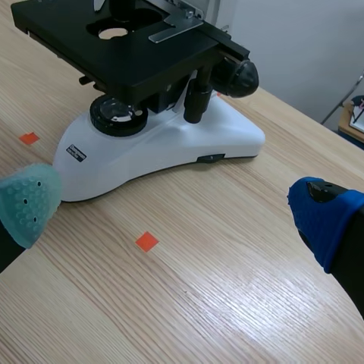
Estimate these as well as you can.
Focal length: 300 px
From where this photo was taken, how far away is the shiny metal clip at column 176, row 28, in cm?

27.0

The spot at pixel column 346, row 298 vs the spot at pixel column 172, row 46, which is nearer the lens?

spot at pixel column 172, row 46

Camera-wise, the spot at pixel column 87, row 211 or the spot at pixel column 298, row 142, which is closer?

spot at pixel column 87, row 211

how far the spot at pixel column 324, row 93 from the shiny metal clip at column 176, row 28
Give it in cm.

130.0

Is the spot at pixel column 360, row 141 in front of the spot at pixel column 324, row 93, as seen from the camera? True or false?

True.

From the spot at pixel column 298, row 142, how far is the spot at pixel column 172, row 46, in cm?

32.6

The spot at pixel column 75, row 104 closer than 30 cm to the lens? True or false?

False.

